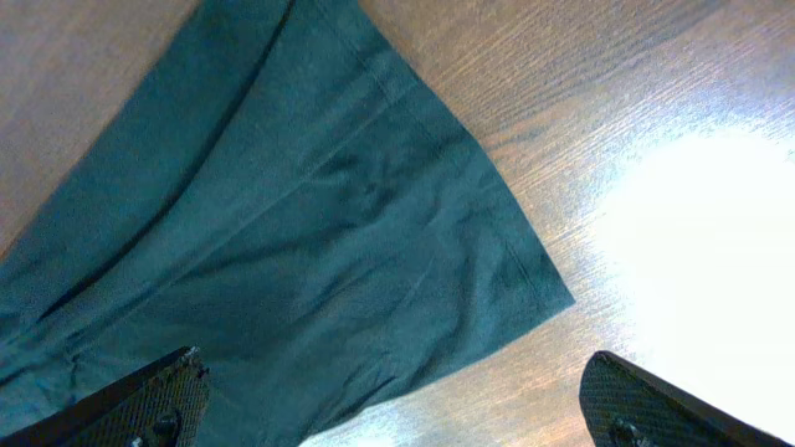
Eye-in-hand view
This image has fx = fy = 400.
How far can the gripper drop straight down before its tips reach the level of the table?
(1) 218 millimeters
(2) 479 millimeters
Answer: 1
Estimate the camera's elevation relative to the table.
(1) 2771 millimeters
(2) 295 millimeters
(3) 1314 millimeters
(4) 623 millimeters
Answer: 2
